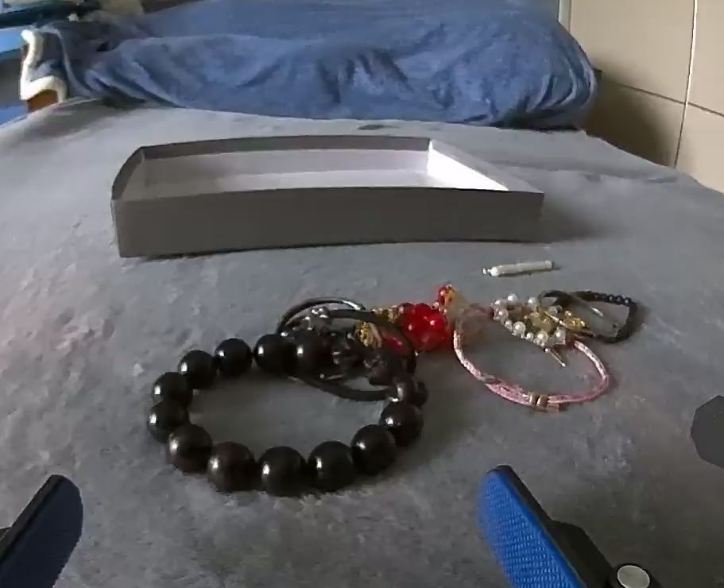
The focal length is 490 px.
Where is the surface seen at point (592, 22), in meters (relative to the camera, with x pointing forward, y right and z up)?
(1.691, 1.023, 1.157)

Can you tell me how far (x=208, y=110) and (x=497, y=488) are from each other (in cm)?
105.7

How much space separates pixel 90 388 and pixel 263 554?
0.323 ft

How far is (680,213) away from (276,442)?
23.74 inches

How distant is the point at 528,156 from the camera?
0.711 metres

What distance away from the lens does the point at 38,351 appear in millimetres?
177

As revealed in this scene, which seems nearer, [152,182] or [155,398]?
[155,398]

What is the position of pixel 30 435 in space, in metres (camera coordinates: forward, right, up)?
(0.134, -0.111, -0.047)

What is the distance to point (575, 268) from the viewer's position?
314 mm

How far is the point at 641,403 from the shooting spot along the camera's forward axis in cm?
18.2

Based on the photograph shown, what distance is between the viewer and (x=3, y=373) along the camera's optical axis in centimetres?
16.0

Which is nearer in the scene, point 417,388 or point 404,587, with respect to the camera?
point 404,587

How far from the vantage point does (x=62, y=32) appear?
0.869 m

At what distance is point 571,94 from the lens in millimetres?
1032

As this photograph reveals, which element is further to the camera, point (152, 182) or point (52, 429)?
point (152, 182)

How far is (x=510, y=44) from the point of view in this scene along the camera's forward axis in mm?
1043

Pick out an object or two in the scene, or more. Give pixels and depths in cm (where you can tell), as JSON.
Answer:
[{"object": "open grey box", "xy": [327, 214], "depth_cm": 28.7}, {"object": "black bead bracelet", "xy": [288, 412]}, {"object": "blue duvet", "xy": [343, 55], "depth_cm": 104.4}, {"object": "pink cord bracelet", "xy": [534, 369]}, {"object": "red ornament", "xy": [419, 321], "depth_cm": 20.1}]

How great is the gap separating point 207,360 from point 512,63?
111.4cm
